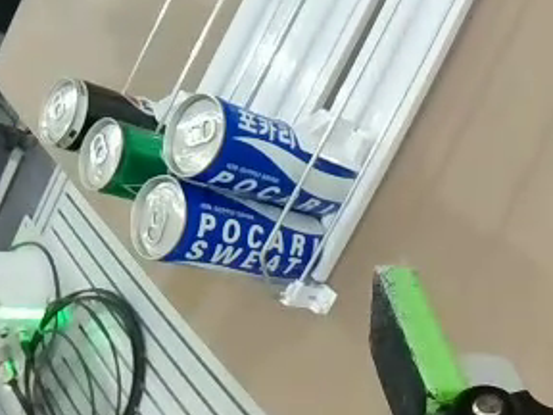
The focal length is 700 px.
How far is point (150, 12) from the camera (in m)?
0.743
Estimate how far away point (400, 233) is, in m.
0.455
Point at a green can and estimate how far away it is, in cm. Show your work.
Location: (121, 154)
Endpoints: (113, 194), (134, 126)
Size in pixels = sqrt((134 - 113)**2 + (194 - 126)**2) = 71 px
Actual size ~ 4.8 cm
Distance = focal length * actual size / size in pixels = 700 * 4.8 / 71 = 47.3 cm
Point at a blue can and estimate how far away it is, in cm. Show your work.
Location: (194, 225)
Endpoints: (220, 268), (232, 196)
Size in pixels = sqrt((232 - 220)**2 + (268 - 196)**2) = 73 px
Actual size ~ 4.5 cm
Distance = focal length * actual size / size in pixels = 700 * 4.5 / 73 = 43.2 cm
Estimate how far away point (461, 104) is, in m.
0.445
